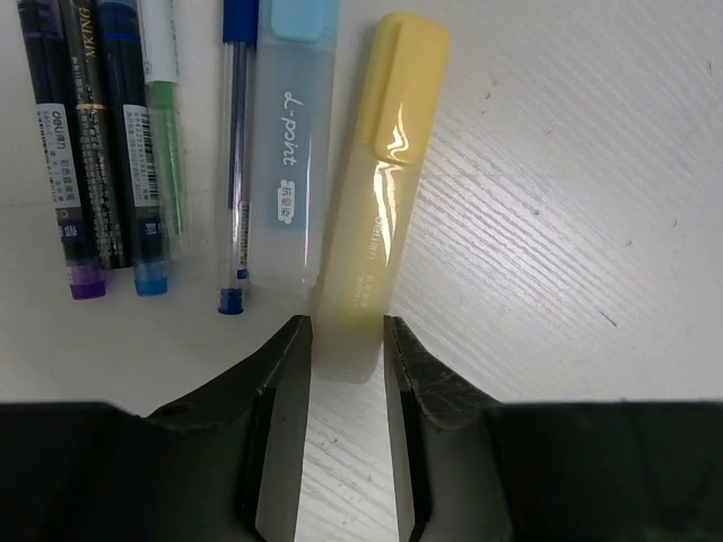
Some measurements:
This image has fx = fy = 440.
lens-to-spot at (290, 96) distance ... 13.5 cm
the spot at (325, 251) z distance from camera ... 15.1 cm
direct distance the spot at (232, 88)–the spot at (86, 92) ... 4.1 cm
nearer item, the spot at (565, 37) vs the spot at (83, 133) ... The spot at (83, 133)
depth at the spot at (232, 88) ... 13.4 cm
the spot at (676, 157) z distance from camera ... 16.1 cm
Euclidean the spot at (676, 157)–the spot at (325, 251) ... 13.3 cm
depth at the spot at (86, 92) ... 12.6 cm
